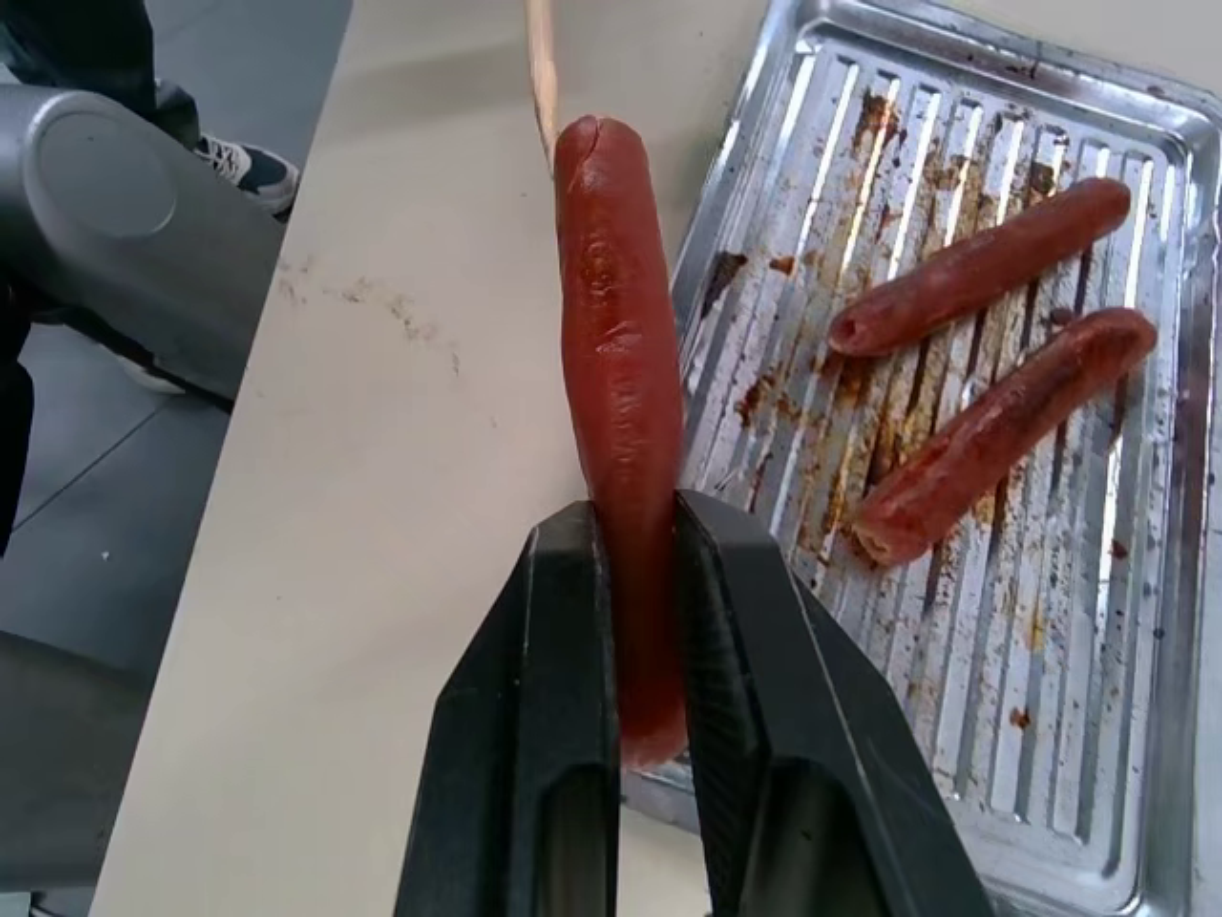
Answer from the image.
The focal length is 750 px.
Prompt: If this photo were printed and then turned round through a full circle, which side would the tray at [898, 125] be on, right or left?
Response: right

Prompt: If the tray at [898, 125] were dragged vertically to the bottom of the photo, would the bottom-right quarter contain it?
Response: yes

